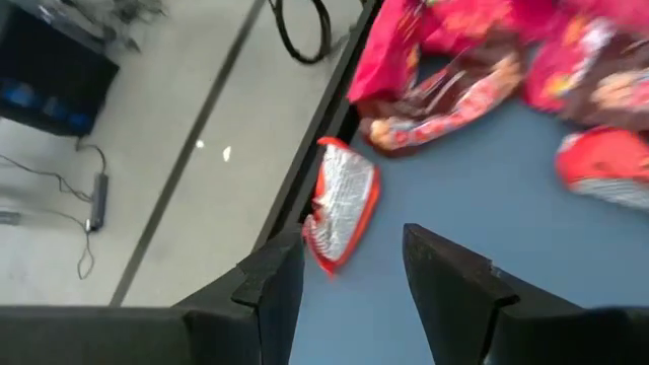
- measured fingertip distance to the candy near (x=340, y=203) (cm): 5
